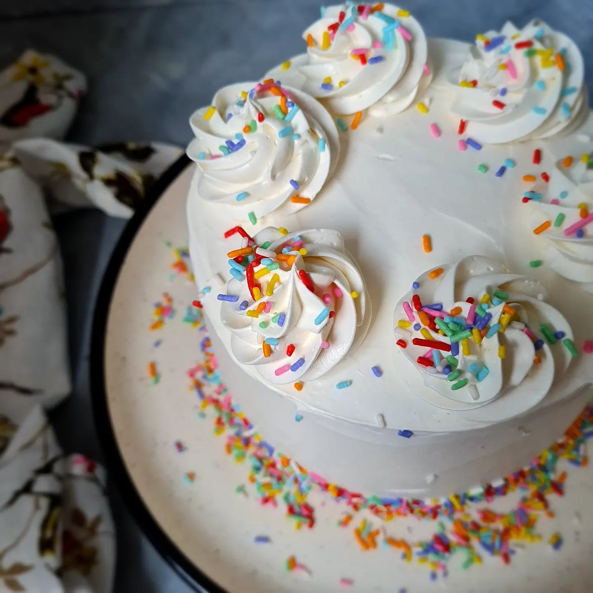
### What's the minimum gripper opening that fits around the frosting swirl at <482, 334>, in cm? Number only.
5.3

